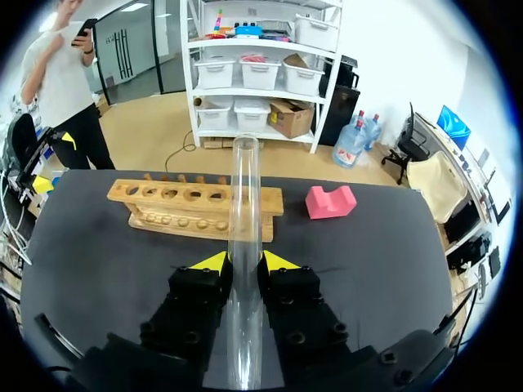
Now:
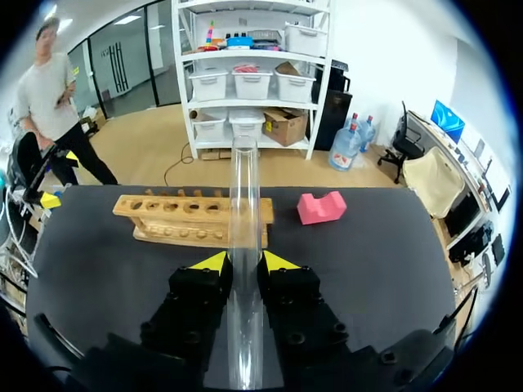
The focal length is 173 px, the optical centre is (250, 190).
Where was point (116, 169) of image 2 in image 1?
[115, 155]
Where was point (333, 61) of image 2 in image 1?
[343, 57]
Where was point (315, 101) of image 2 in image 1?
[323, 95]
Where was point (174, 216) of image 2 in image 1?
[173, 204]
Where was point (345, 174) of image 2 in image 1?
[348, 170]
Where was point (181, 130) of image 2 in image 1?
[185, 117]
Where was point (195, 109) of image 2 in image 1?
[200, 97]
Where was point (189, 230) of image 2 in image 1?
[188, 219]
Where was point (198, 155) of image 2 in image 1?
[200, 143]
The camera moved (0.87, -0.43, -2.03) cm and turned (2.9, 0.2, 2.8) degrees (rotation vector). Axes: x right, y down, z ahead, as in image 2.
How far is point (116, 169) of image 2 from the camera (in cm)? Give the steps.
In image 1: (115, 155)
Lens distortion: too large to triangulate
Depth ≈ 158.5 cm
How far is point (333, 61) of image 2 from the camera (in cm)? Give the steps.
In image 1: (343, 57)
Lens distortion: too large to triangulate
Depth ≈ 120.1 cm
